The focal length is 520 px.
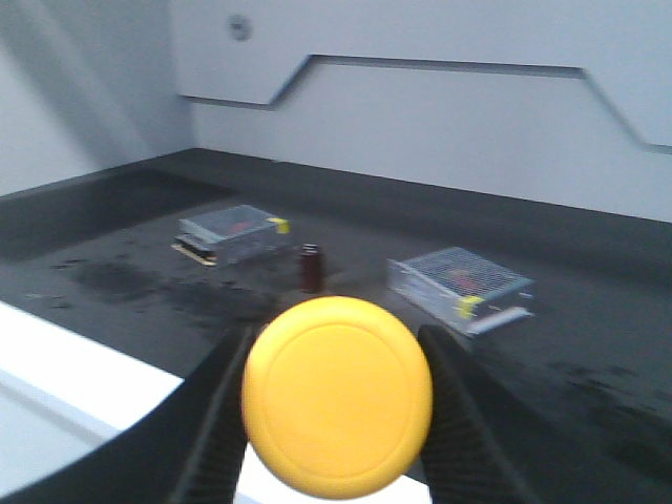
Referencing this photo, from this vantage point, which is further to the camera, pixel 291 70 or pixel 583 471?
pixel 291 70

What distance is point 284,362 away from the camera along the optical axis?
9.8 cm

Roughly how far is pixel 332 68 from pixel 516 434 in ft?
3.468

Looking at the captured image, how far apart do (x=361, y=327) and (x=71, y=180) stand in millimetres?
1056

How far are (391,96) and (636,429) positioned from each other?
759mm

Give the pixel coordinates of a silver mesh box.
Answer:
[233, 230]

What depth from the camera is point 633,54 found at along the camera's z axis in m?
0.801

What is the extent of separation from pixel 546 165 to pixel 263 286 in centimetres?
59.3

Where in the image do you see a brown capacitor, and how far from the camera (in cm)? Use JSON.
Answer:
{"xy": [310, 268], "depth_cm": 59.7}

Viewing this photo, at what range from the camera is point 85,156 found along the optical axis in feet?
3.464

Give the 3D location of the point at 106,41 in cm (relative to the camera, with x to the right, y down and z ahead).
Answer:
(-45.9, -38.8, 105.0)

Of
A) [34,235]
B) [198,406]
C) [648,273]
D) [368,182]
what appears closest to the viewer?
[198,406]

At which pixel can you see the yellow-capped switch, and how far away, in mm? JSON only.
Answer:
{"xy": [336, 395], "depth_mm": 96}

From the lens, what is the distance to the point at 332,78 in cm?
107.3

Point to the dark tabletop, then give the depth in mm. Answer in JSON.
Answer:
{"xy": [588, 348], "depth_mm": 520}

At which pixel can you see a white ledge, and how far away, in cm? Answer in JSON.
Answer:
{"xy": [74, 368], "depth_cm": 43.1}

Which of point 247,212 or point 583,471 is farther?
point 247,212

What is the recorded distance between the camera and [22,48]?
0.909 meters

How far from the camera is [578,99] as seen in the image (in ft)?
2.872

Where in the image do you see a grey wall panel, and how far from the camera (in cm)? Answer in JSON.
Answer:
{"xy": [420, 117], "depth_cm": 101.5}

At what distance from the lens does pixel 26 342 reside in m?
0.461

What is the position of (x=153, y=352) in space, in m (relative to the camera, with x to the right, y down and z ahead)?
(-0.171, 0.111, 0.492)

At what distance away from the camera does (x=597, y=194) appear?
0.916 m
